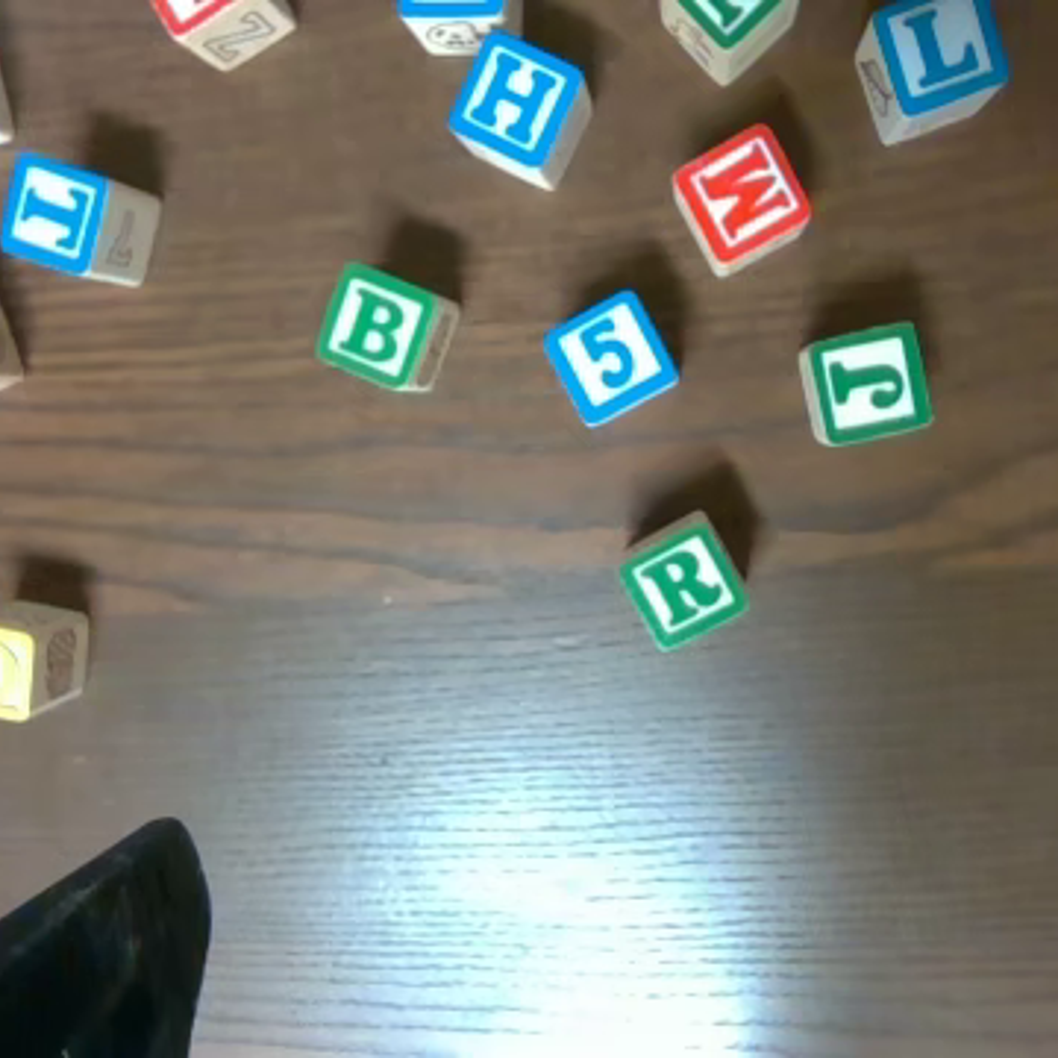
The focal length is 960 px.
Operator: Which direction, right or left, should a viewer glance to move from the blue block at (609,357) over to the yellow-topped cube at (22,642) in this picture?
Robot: Left
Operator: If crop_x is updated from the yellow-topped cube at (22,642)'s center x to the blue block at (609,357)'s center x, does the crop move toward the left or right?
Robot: Right
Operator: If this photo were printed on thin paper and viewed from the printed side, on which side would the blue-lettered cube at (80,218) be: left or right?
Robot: Left
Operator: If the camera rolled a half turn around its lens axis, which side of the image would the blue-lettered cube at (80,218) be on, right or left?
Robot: Right
